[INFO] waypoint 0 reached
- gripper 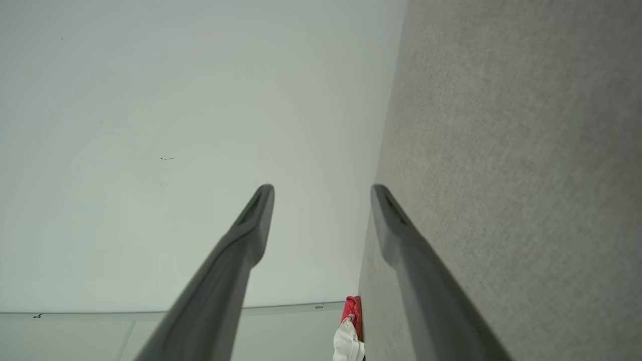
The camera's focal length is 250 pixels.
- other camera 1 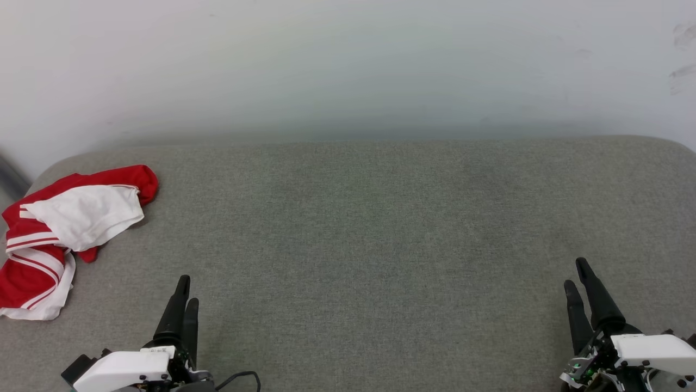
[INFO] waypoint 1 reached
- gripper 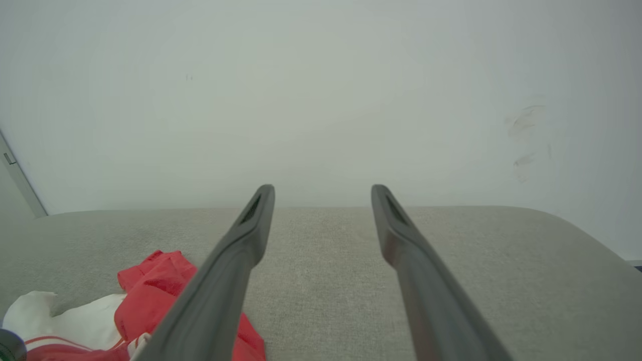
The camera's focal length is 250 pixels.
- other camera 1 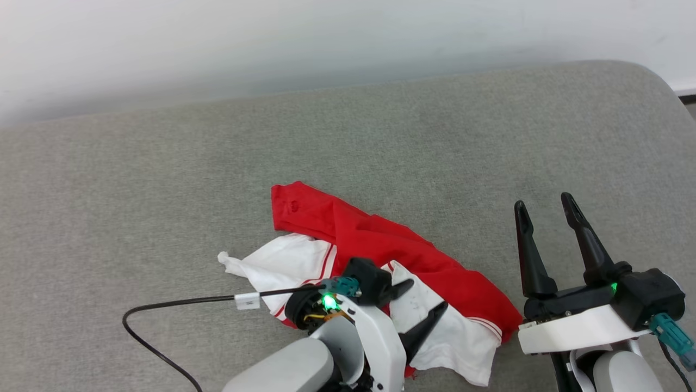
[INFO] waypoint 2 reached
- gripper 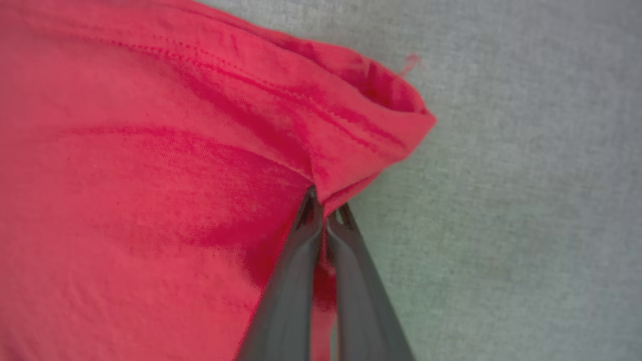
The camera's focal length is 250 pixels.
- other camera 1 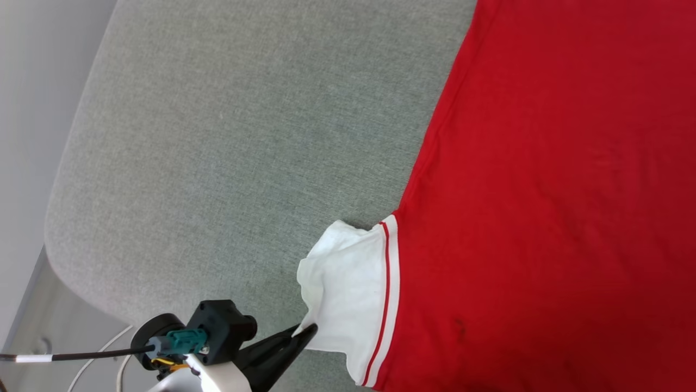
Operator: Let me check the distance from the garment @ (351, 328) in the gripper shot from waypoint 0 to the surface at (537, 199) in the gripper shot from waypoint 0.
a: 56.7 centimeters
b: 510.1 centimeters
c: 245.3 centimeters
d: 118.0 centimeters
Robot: a
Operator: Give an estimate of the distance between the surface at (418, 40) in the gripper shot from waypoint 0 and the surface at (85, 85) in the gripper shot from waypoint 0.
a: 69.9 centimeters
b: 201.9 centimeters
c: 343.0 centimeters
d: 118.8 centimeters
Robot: a
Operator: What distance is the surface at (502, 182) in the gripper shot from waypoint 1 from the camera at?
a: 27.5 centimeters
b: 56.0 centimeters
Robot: b
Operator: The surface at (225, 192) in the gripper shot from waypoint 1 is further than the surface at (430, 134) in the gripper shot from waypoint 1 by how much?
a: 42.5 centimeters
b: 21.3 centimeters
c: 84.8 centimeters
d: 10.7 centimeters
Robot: d
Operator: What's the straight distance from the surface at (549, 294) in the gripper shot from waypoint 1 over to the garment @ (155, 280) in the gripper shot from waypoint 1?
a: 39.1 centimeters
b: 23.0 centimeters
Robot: a
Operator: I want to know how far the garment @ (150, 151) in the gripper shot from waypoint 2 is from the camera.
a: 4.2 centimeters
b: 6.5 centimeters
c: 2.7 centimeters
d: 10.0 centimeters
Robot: d
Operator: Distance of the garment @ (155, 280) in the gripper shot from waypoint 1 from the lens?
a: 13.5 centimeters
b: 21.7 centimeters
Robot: b
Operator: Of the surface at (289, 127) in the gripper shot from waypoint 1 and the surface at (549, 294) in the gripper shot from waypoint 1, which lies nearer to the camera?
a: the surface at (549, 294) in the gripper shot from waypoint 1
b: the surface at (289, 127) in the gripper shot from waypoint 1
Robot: a
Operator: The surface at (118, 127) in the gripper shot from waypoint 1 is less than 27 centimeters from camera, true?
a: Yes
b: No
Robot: b
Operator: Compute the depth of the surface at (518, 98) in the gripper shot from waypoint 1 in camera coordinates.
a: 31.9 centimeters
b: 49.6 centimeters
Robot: b
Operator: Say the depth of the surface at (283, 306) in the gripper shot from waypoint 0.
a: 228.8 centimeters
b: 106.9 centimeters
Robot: b
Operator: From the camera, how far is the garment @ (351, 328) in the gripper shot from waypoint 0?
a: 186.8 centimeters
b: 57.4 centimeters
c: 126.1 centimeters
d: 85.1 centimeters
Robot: b
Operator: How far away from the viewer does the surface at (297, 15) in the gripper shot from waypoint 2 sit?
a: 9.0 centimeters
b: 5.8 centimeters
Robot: a
